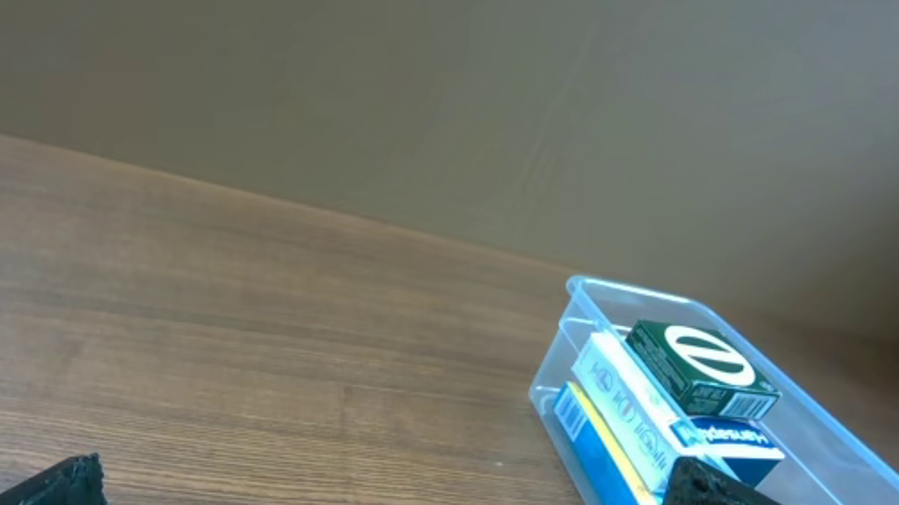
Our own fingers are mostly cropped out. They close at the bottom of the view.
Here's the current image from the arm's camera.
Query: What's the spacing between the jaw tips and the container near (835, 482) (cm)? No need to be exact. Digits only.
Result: 35
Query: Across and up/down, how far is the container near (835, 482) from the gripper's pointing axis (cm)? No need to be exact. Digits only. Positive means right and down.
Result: [25, 17]
